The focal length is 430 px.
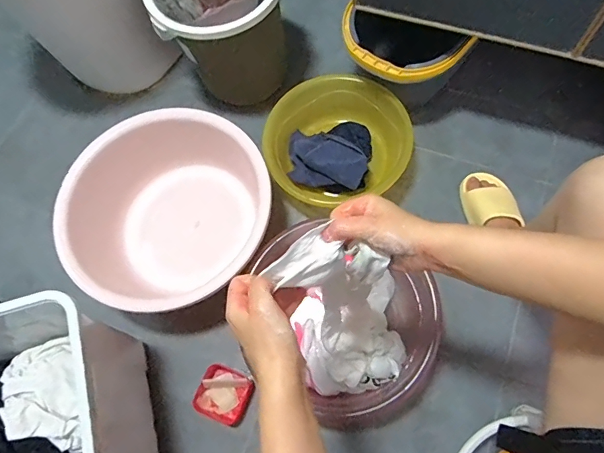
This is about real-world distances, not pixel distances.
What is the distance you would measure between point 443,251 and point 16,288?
34.12 inches

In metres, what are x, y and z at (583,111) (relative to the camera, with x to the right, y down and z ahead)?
(0.591, -0.241, 0.854)

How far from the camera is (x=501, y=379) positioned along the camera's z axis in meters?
0.76

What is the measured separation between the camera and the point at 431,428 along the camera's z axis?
0.75 m

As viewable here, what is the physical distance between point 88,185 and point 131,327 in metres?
0.28

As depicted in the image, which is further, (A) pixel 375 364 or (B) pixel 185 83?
(B) pixel 185 83

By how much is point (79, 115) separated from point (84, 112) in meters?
0.01

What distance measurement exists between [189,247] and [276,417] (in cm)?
62.2

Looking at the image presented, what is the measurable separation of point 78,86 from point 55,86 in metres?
0.06

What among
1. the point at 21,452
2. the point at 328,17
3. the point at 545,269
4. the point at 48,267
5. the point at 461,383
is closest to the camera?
the point at 545,269

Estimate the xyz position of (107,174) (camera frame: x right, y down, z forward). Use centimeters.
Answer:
(-37.9, -10.1, 86.6)

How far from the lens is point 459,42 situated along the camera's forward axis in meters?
0.74

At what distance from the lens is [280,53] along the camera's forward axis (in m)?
0.98

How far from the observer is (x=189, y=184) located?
36.49 inches

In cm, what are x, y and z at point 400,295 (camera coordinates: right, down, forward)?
(18.3, 12.8, 77.9)

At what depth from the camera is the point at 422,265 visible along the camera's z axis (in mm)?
401

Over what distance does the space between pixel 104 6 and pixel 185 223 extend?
17.68 inches

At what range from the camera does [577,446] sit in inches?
17.05

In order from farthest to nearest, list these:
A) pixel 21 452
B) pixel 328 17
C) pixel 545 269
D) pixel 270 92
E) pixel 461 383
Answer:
pixel 328 17
pixel 270 92
pixel 461 383
pixel 21 452
pixel 545 269

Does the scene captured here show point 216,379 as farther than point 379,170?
No

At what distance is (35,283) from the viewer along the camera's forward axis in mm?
883

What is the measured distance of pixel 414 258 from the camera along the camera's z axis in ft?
1.30

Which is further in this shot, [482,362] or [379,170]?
[379,170]
